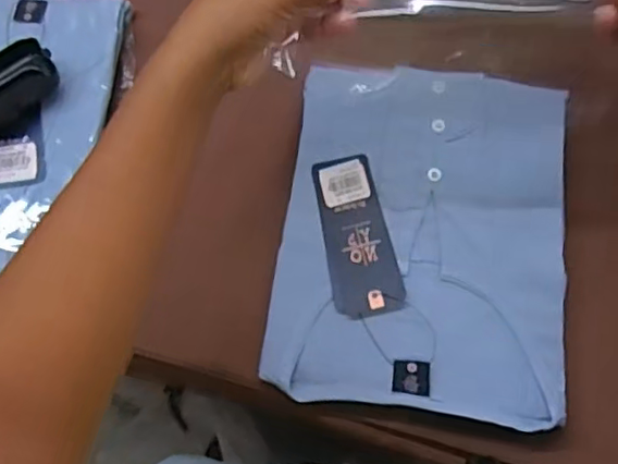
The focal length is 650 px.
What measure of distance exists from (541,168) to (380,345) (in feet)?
0.614

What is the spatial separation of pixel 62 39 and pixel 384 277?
1.134 ft

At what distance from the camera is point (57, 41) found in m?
0.554

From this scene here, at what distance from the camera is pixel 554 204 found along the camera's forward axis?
1.642 feet

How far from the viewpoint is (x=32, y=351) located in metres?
0.280

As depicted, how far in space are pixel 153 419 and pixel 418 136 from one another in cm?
101.1

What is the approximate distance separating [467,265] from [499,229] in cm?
3.8

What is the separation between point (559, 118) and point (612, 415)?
226 mm

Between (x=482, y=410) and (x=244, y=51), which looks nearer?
(x=244, y=51)

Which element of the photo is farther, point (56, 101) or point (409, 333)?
point (56, 101)

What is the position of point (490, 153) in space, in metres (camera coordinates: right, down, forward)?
(0.141, -0.062, 0.509)

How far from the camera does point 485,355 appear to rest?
46.5cm

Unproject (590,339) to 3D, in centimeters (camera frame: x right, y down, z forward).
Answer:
(20.9, 7.9, 49.4)

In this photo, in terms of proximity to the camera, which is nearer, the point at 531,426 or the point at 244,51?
the point at 244,51

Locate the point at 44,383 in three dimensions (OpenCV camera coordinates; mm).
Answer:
(-115, 66, 280)

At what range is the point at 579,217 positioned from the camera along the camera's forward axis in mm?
521

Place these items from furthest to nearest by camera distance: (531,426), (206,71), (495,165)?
1. (495,165)
2. (531,426)
3. (206,71)

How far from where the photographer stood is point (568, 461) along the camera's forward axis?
1.571 ft

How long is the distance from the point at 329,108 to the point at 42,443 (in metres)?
0.347

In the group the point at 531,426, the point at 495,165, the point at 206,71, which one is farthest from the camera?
the point at 495,165

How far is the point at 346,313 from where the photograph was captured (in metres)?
0.481

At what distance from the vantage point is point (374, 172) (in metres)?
0.512

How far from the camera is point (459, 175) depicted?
0.504 m
